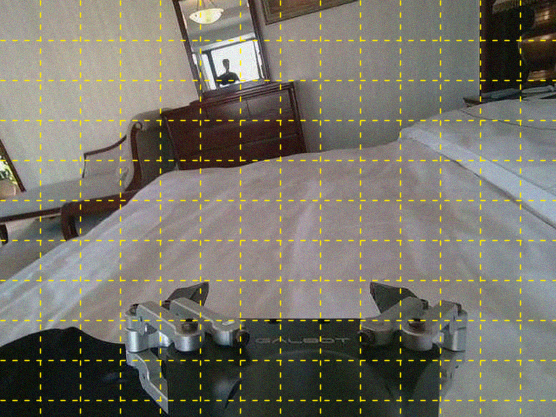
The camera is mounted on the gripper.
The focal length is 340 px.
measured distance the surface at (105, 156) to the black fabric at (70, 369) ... 11.3 feet
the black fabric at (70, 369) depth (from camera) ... 1.4 feet
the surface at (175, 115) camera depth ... 9.4 feet
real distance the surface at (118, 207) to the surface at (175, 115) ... 5.0 feet
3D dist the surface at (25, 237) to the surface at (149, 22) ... 7.9 feet
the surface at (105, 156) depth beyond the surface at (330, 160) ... 7.3 feet
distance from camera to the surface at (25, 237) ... 11.1 feet
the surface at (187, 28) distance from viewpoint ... 9.8 feet
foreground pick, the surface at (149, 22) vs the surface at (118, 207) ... the surface at (118, 207)
